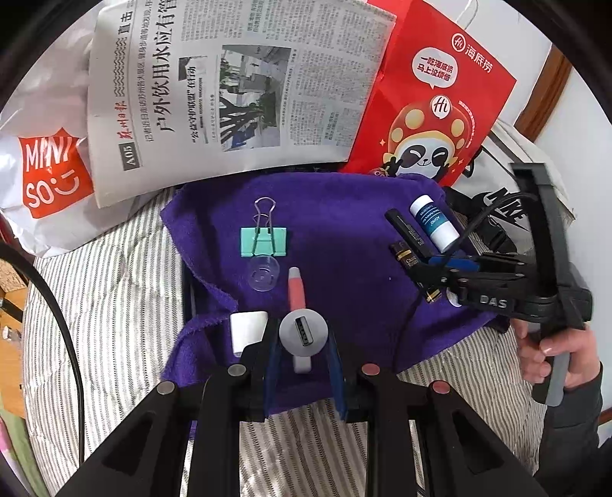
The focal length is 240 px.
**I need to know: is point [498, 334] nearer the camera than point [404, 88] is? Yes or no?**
No

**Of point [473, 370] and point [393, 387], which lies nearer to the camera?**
point [393, 387]

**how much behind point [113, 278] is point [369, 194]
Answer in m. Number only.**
0.10

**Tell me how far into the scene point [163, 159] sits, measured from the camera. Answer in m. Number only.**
0.13

